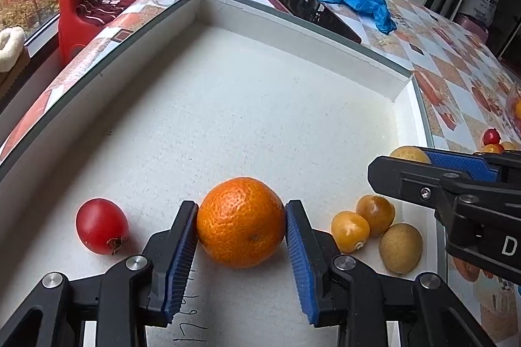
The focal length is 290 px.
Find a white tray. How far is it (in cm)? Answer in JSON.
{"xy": [239, 105], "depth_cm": 19.2}
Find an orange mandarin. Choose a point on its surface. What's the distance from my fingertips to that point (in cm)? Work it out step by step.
Where the fingertips would meet: pixel (242, 209), depth: about 13.1 cm
Orange mandarin: pixel (239, 221), depth: about 9.8 cm
Forward = object depth - fingertip depth = 9.8 - 13.1 = -3.3 cm
Right of the fingertips: about -0.1 cm
Down from the fingertips: about -0.4 cm
Total distance = sqrt(forward^2 + right^2 + down^2) = sqrt((-3.3)^2 + (-0.1)^2 + (-0.4)^2) = 3.3 cm
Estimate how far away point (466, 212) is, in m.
0.07
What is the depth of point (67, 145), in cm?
13.3
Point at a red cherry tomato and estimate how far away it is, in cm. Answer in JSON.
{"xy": [100, 226], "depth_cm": 9.9}
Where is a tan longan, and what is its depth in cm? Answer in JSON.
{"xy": [401, 246], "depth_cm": 12.7}
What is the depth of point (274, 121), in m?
0.19
